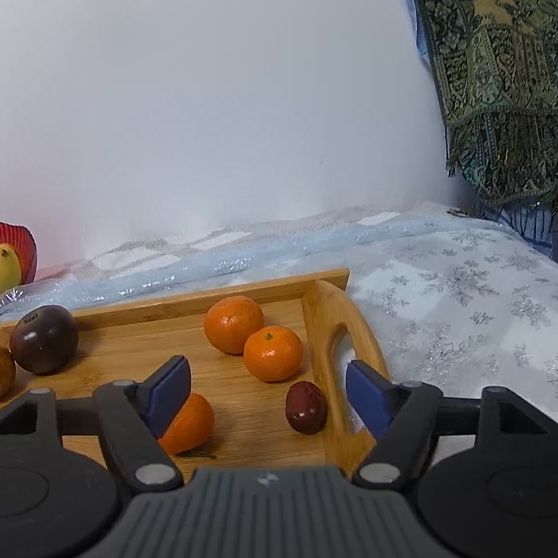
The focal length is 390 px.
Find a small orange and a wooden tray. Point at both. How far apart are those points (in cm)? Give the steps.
Small orange: at (272, 355), depth ≈ 22.9 cm
Wooden tray: at (126, 341), depth ≈ 30.8 cm
Offset across the image ≈ 12.4 cm
Depth offset = 30.8 − 22.9 = 7.9 cm
Distance = √(offset across the image² + depth offset²) = √(12.4² + 7.9²) = 14.7 cm
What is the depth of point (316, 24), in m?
0.54
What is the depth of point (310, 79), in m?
0.58
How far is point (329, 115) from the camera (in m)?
0.61
